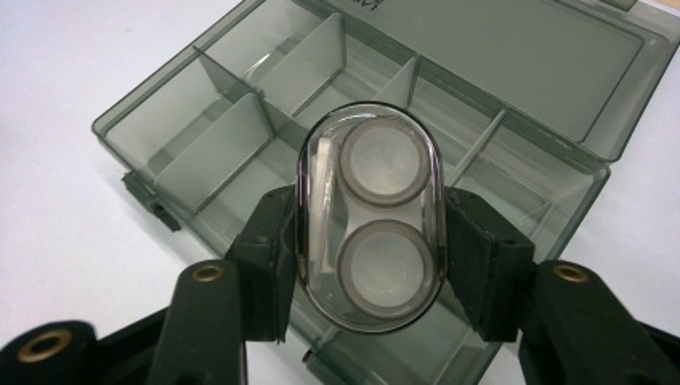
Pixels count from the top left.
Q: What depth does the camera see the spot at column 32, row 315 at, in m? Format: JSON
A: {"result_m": 0.173}
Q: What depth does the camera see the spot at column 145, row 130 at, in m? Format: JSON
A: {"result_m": 0.184}
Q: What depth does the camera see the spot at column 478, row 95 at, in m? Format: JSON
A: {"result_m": 0.163}
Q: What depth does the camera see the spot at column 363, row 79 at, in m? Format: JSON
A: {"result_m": 0.214}
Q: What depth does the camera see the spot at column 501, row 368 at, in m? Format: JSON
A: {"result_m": 0.155}
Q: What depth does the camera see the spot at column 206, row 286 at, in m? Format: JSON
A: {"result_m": 0.062}
